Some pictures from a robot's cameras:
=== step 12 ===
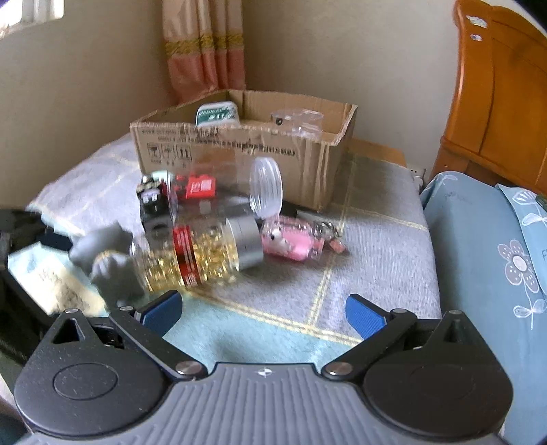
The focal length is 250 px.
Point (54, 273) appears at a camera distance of 18.9 centimeters.
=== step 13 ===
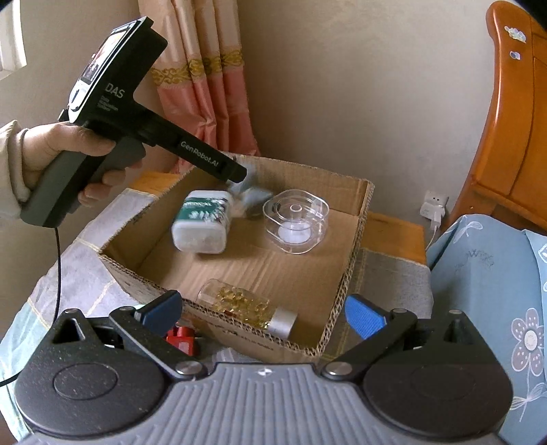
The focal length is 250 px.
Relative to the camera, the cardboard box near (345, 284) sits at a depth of 20.3 centimeters.
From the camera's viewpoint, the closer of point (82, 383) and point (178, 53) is point (82, 383).
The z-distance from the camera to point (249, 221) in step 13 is 35.9 centimeters.
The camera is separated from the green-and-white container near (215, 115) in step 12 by 32.7 centimeters.
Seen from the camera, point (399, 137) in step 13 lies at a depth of 68.3 centimeters.
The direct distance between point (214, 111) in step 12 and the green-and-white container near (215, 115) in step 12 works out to 1.5 centimeters.
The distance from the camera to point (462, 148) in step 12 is 53.1 centimeters.
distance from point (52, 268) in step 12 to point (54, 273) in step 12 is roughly 1.2 centimeters
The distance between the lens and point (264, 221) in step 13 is 35.7 centimeters.
